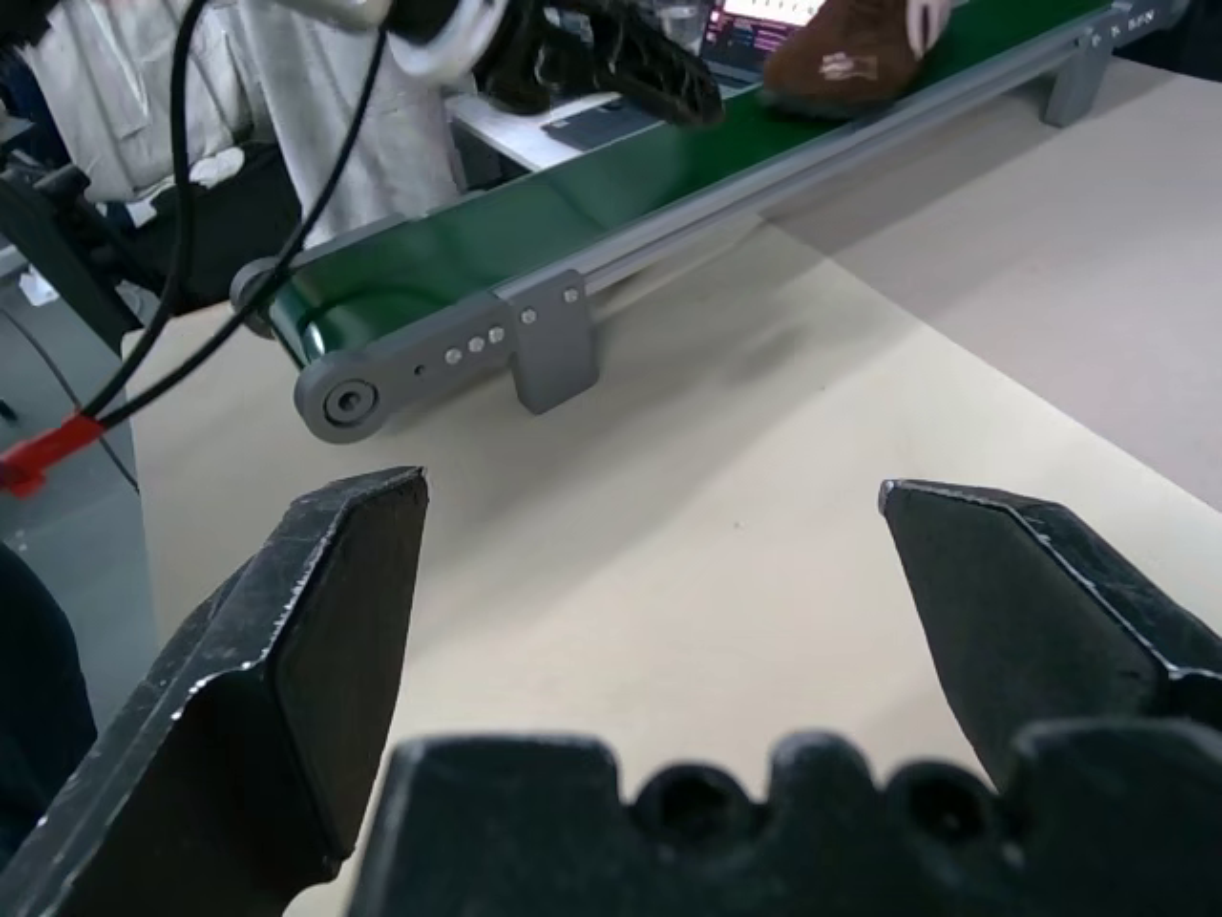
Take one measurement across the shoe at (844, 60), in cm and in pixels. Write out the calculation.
Real span: about 7.9 cm
Opposite edges: (768, 60), (923, 60)
Span in pixels = 923 - 768 = 155 px
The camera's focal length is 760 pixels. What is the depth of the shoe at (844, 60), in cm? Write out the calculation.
Depth = focal length * real span / span in pixels = 760 * 7.9 / 155 = 38.7 cm
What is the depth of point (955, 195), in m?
0.46
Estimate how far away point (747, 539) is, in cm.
29.6
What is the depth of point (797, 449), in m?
0.33
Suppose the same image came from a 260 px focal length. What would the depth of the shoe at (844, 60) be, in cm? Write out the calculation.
Depth = focal length * real span / span in pixels = 260 * 7.9 / 155 = 13.3 cm
